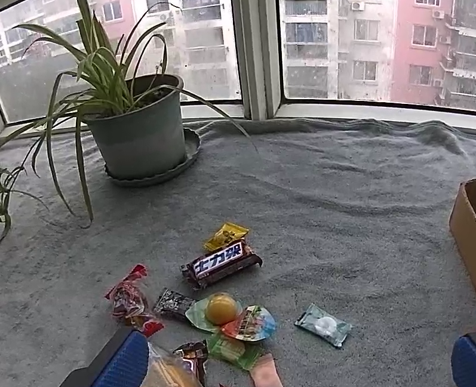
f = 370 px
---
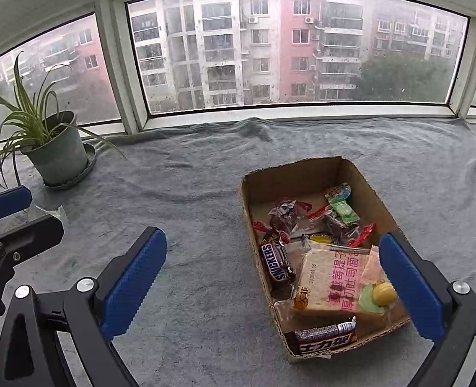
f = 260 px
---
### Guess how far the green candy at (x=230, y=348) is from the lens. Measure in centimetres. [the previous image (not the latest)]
29.2

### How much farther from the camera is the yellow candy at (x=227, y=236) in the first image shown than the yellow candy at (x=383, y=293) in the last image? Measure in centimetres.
16.6

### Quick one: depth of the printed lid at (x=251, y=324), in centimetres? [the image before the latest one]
29.3

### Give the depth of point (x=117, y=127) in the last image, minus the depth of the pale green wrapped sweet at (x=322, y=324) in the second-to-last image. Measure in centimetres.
29.0

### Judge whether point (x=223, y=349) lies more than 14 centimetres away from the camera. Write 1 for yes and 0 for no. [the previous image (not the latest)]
1

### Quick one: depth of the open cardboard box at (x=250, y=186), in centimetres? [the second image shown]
38.3

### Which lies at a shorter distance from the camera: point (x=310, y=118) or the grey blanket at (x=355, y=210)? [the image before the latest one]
grey blanket at (x=355, y=210)

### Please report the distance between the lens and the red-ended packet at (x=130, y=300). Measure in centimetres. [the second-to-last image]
31.7

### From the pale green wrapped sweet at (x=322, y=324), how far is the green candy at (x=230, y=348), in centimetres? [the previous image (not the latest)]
8.3

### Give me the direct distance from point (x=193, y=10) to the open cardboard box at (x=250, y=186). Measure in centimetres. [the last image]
37.2

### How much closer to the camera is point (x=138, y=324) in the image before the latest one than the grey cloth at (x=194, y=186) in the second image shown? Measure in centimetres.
14.0

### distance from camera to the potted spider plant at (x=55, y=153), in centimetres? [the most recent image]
41.9

